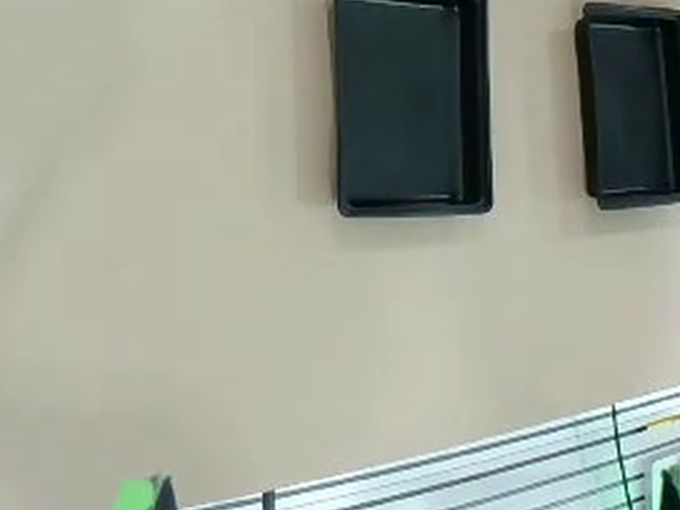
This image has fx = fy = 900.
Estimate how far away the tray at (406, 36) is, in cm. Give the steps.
True size ≈ 12.6 cm
Edges: (336, 94), (486, 91)
Apparent size = √((486 - 336)² + (94 - 91)²) = 150 px
Depth = focal length · true size / apparent size = 900 · 12.6 / 150 = 75.6 cm
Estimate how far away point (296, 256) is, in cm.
67.8
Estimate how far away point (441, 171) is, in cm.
74.4
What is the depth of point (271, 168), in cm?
66.9
